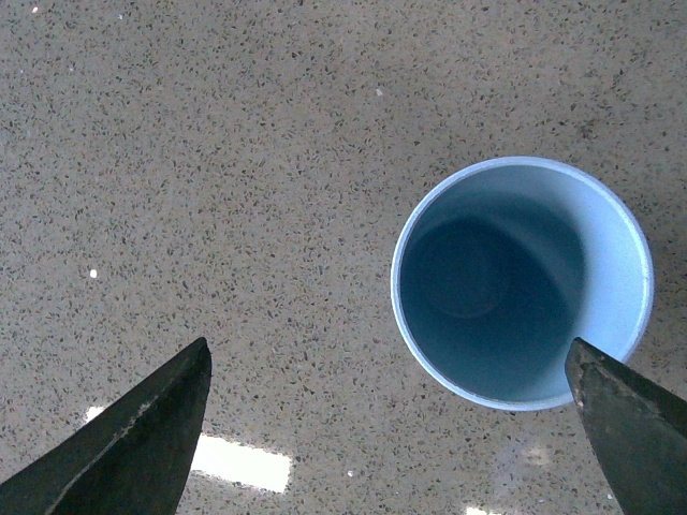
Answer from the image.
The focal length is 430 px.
Operator: In the photo, does the blue cup appear to the left of the hand?
Robot: Nope
Operator: How much distance separates the camera from the blue cup?
Robot: 22.8 cm, roughly.
